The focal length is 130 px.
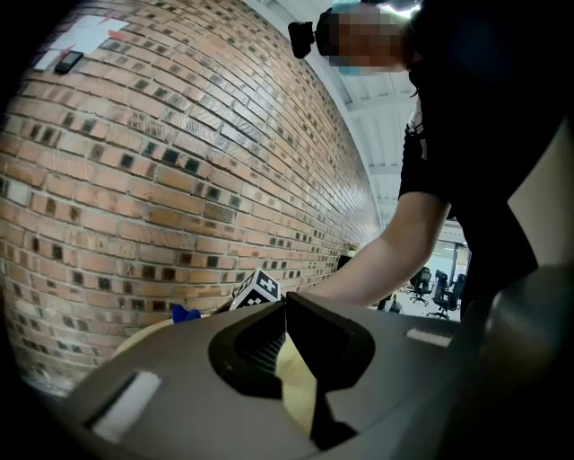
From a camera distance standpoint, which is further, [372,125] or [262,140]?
[372,125]

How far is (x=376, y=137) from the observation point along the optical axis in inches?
70.39

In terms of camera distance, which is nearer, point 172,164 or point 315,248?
point 172,164

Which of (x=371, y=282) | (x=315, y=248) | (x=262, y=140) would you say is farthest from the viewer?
(x=315, y=248)

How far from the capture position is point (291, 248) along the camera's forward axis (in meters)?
0.827

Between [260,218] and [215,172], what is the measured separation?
27.6 centimetres

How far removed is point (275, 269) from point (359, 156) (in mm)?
2291

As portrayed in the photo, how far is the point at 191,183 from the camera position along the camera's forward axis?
38.0 cm

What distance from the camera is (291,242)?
82.8 centimetres

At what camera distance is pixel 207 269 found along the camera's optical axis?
1.473 feet

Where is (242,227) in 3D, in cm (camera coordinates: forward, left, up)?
(55.3, 18.8, 0.1)

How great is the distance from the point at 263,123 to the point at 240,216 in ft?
1.523

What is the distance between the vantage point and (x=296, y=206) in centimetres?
81.8

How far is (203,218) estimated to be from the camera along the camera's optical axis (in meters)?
0.424

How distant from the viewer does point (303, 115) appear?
77.5cm

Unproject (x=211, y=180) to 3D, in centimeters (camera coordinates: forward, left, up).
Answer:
(42.8, 26.9, 17.0)

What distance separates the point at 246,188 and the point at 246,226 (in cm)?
16.4

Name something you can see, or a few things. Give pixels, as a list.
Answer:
- ceiling (386, 90)
